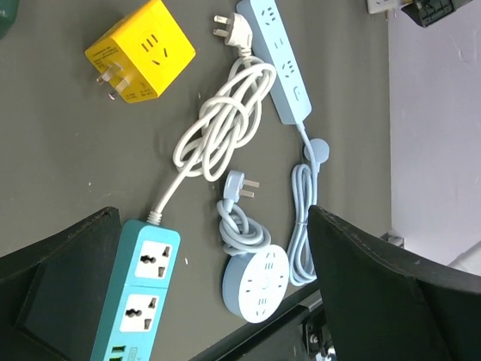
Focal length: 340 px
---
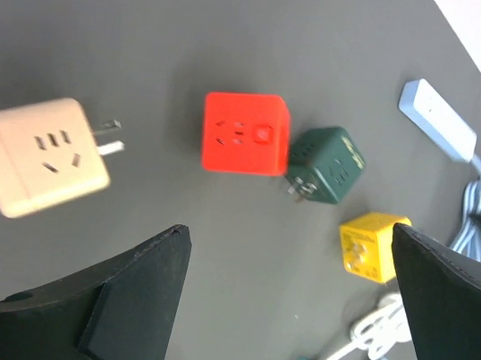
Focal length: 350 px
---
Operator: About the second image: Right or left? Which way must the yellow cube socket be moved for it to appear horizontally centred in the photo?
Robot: left
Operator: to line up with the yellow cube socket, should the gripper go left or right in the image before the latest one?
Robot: left
